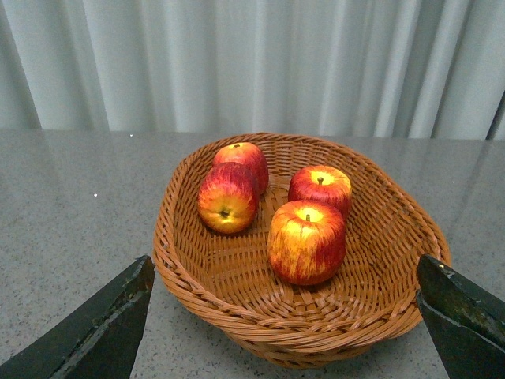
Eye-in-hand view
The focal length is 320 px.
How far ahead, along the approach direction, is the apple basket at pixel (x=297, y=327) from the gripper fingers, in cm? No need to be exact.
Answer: 4 cm
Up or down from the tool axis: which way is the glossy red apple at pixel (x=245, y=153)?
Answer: down
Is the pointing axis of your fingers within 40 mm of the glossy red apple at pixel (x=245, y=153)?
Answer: no
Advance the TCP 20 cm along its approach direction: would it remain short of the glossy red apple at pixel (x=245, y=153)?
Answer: yes
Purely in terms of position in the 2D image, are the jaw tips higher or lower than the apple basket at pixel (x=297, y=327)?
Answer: higher
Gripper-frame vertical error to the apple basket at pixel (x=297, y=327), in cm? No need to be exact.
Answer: down: 8 cm
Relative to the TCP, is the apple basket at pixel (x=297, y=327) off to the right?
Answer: yes
